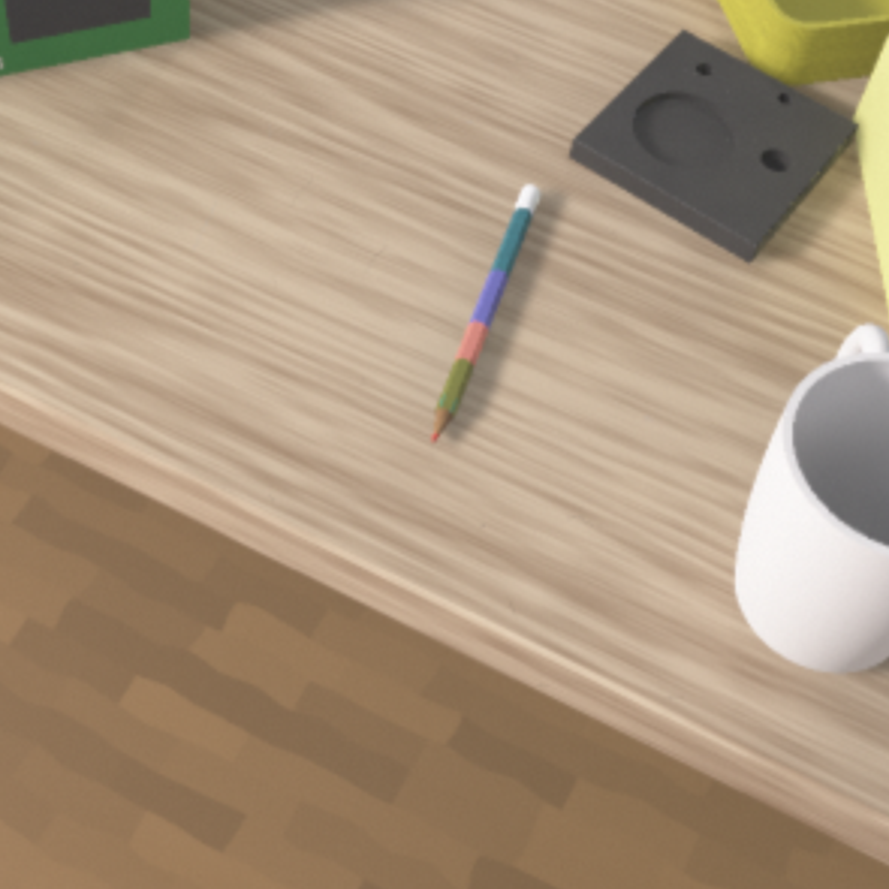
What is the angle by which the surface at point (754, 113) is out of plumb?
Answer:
around 90 degrees
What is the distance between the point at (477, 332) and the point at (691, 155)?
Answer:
around 142 mm
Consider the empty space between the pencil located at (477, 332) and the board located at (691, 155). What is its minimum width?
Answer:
around 29 mm
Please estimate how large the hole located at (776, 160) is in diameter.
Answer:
around 14 mm
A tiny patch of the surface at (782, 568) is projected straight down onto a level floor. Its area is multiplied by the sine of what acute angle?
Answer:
around 4 degrees
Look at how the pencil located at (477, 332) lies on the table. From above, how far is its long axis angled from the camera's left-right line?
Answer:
around 72 degrees
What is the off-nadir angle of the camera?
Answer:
around 34 degrees
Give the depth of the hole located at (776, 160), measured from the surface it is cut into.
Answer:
around 6 mm
